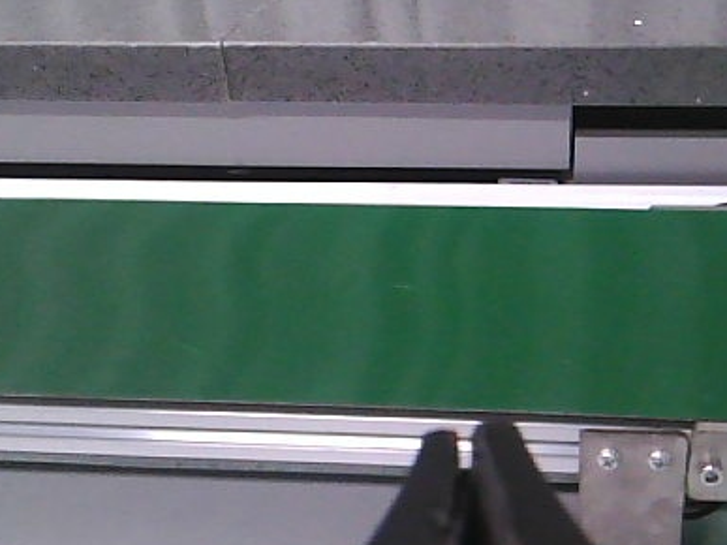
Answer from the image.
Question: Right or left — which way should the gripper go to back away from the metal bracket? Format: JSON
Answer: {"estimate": "left"}

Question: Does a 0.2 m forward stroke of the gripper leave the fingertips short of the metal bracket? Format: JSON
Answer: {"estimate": false}

